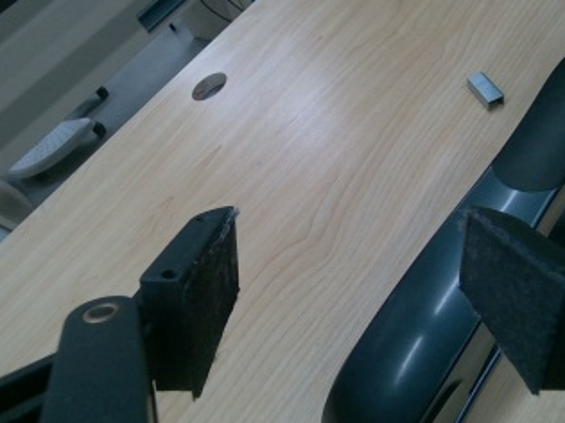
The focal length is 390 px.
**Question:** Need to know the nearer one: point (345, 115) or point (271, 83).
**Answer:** Point (345, 115)

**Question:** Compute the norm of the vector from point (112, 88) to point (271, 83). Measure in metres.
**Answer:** 1.916m

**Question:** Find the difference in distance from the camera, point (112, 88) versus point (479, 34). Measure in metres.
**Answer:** 1.735m

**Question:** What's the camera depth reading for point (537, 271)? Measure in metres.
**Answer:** 0.069m

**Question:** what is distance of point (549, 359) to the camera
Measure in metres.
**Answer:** 0.066m

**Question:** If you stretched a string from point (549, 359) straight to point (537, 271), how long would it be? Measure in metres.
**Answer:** 0.016m

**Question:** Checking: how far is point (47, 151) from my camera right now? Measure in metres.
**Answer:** 1.731m

